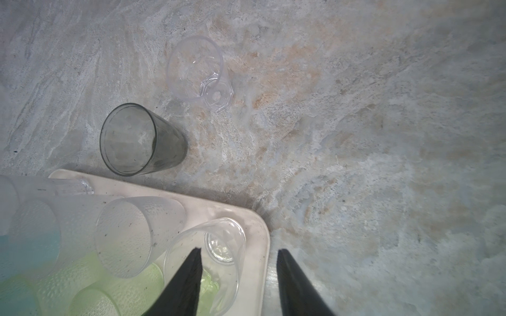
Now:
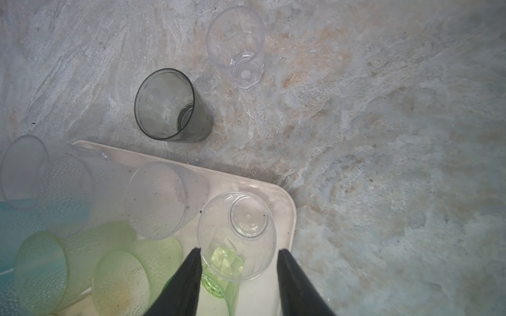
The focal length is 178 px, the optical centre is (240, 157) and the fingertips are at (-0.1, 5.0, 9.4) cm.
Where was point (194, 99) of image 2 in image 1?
[156, 133]
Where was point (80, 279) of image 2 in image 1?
out of view
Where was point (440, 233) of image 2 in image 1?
[413, 253]
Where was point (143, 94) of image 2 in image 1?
[108, 130]
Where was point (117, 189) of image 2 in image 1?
[88, 225]
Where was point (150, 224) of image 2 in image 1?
[122, 258]
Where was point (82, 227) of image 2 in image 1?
[52, 269]
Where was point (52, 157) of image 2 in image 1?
[24, 194]
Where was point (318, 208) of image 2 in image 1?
[293, 231]
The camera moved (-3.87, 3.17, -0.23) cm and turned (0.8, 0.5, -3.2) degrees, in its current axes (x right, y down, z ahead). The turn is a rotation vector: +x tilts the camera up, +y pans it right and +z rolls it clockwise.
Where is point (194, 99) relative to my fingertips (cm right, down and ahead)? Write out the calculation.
In image 1: (156, 133)
Lens distortion: small
Without the rotation = (156, 133) rotated by (-0.8, -0.5, 3.2) degrees = (156, 131)
Parallax in x = 156 − 194 = -38 px
Pixels from centre = 156 − 240 = -84 px
Depth = (focal length × move right − pixels from centre × move ahead) / parallax = (178 × (-3.87) − (-84) × (-0.23)) / (-38) = (-688.86 − 19.32) / (-38) = -708.18 / (-38) = 18.6 cm
Right of the camera ≈ -4.8 cm
Down from the camera ≈ -5.7 cm
From the fingertips = (right, down, depth) − fingertips = (-4.8, -5.7, 18.6) − (-0.1, 5.0, 9.4) = (-4.7, -10.7, 9.2) cm
Between the fingers? no
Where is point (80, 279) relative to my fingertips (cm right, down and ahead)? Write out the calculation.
In image 1: out of view, so can't triangulate
Depth ≈ 18.3 cm
Right of the camera ≈ -16.4 cm
Down from the camera ≈ 11.8 cm
From the fingertips = (right, down, depth) − fingertips = (-16.4, 11.8, 18.3) − (-0.1, 5.0, 9.4) = (-16.3, 6.8, 8.9) cm
Between the fingers? no
